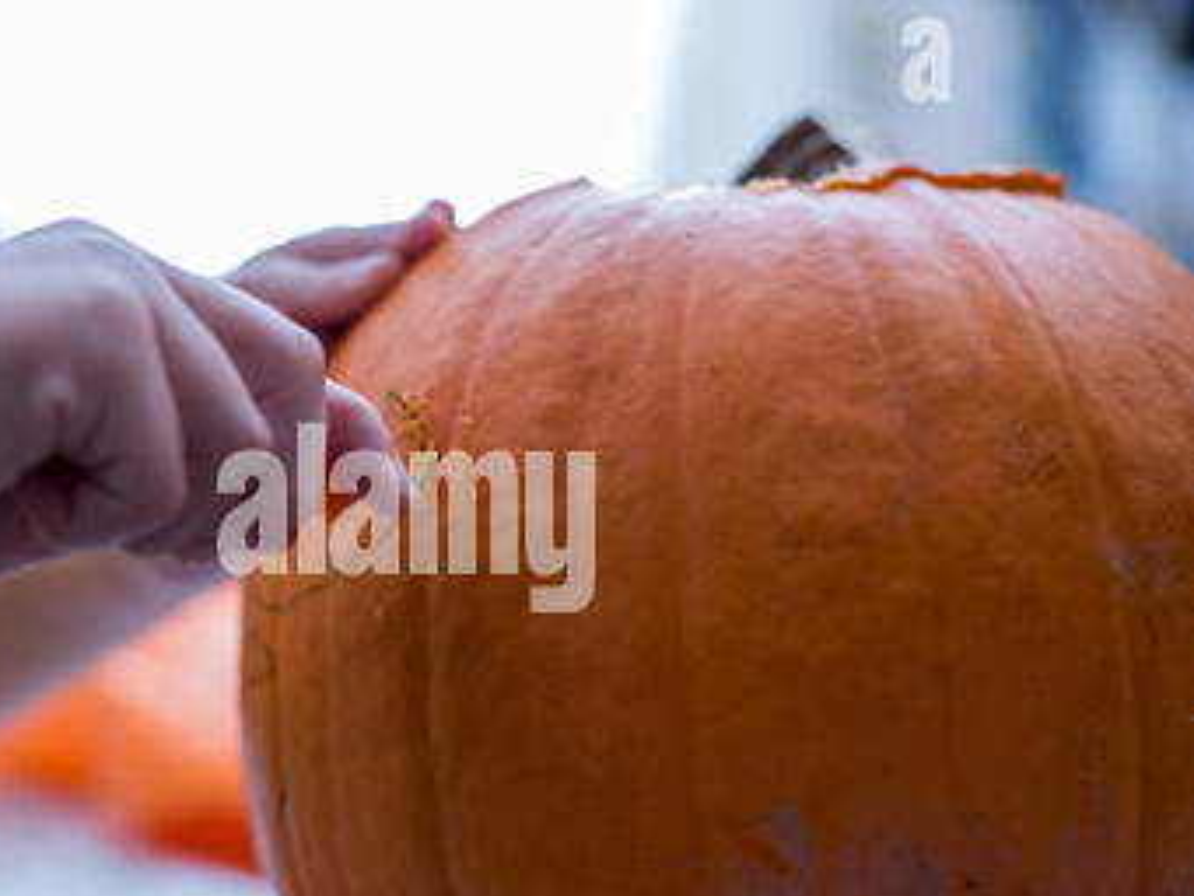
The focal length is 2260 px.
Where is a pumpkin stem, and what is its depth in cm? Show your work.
Location: (817, 148)
Opposite edges: (737, 180), (880, 138)
Size in the image = √((880 − 737)² + (180 − 138)²) = 149 px
Actual size ≈ 4.0 cm
Depth = focal length × actual size ÷ size in the image = 2260 × 4.0 ÷ 149 = 60.7 cm
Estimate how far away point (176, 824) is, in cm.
85.8
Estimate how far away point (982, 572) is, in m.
0.482
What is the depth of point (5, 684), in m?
0.762
